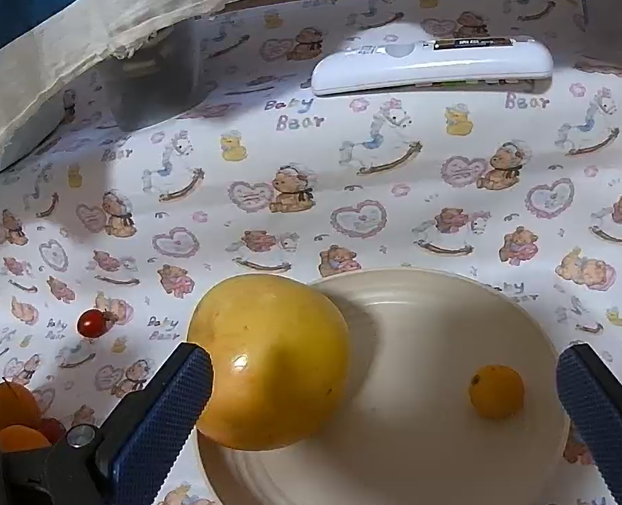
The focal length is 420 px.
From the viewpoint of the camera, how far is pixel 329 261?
0.991 ft

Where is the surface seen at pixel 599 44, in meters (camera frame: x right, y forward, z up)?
(0.196, 0.215, 0.146)

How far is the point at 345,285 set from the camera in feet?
0.916

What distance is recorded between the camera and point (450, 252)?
0.287 meters

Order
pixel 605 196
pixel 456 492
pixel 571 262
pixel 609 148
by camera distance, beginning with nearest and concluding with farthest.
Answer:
1. pixel 456 492
2. pixel 609 148
3. pixel 605 196
4. pixel 571 262

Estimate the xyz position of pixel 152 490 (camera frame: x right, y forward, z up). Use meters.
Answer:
(-0.035, 0.074, -0.050)

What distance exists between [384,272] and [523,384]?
0.118 metres

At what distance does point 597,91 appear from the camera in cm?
19.4

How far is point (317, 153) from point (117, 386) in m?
0.219

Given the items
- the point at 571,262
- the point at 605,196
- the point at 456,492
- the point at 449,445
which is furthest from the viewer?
the point at 571,262

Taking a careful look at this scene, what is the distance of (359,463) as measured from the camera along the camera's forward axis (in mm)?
193

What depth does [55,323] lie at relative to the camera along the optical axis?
356 millimetres

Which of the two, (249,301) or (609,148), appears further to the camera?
(609,148)

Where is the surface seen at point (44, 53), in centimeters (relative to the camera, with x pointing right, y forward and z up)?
(-16.2, 19.0, 11.0)

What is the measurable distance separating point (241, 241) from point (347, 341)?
126 mm

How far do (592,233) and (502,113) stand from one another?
0.413ft

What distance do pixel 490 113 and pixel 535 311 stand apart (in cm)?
13.3

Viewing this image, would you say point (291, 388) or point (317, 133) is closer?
point (291, 388)

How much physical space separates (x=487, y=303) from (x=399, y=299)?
5.8 centimetres

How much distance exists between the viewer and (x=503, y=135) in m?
0.217

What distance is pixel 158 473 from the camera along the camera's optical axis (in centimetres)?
7.8

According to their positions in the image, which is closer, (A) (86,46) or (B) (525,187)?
(A) (86,46)

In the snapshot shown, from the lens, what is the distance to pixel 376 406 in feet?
0.718
